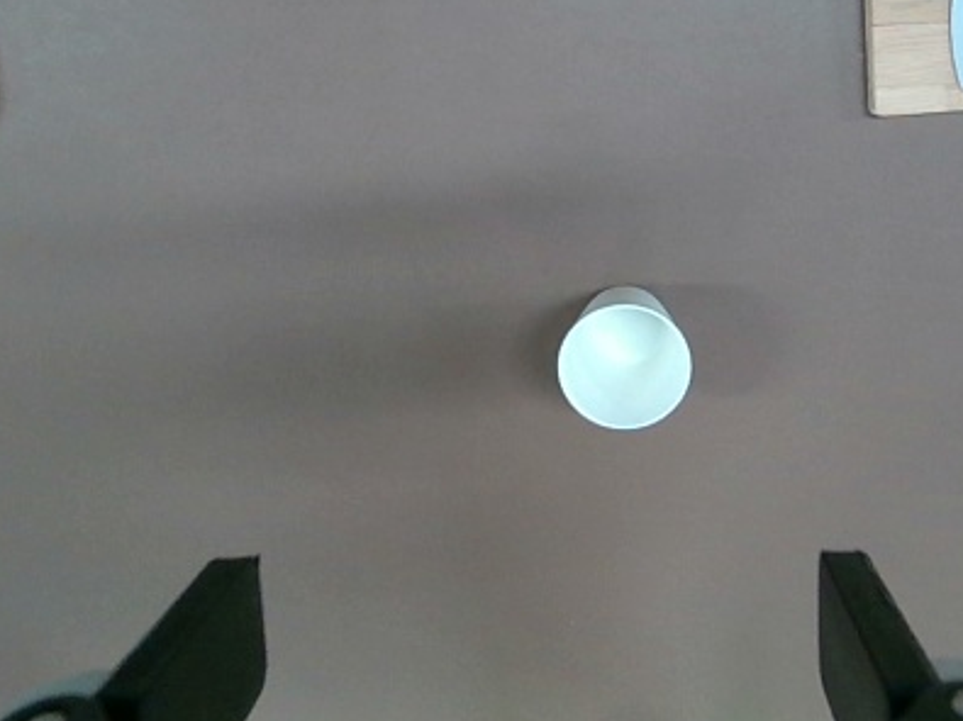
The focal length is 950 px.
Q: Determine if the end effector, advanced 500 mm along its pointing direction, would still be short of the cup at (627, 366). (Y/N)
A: N
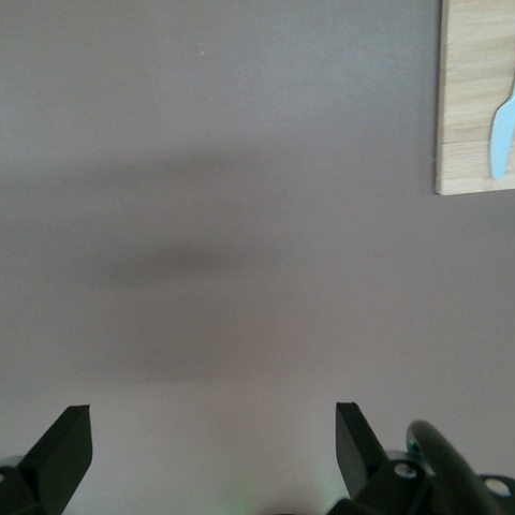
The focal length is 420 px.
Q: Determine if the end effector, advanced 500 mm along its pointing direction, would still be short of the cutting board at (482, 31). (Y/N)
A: N
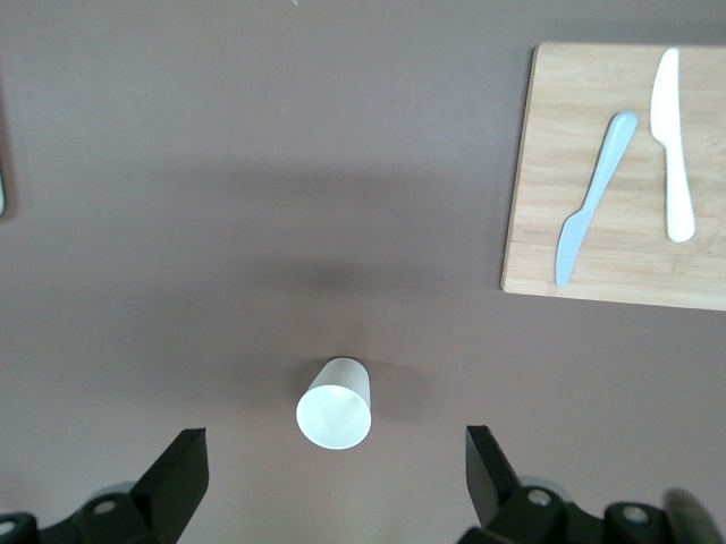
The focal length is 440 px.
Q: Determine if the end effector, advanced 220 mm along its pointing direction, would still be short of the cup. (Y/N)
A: Y
